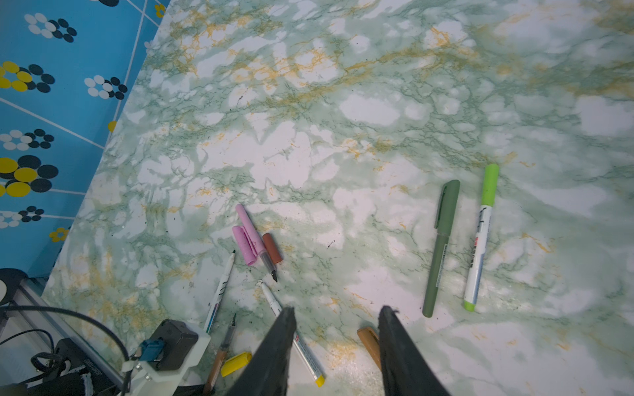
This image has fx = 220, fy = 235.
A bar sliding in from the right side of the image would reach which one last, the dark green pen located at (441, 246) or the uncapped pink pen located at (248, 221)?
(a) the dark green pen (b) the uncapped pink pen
(b)
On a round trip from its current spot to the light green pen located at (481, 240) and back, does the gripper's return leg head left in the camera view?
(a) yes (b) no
(a)
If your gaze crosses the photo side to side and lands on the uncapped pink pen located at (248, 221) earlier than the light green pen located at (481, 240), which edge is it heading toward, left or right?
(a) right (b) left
(a)
